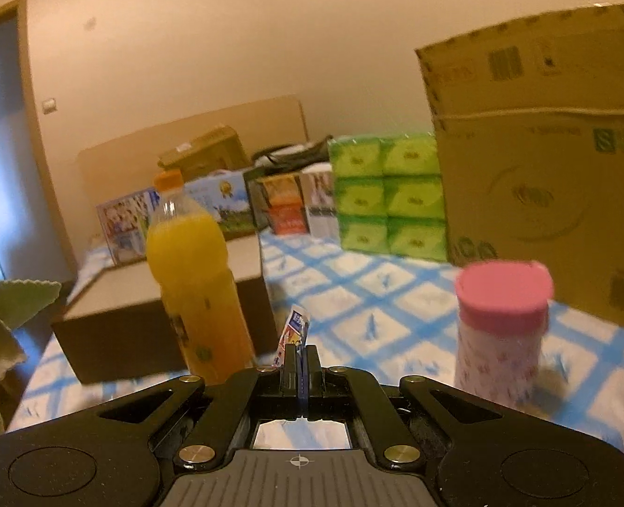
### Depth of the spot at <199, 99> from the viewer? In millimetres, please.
approx. 1786 millimetres

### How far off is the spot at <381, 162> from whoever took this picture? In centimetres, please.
approx. 67.6 centimetres

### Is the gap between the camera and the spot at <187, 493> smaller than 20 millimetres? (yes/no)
no

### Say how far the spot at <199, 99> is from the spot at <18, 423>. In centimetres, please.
approx. 183.9 centimetres

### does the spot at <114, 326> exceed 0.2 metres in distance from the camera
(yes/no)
yes

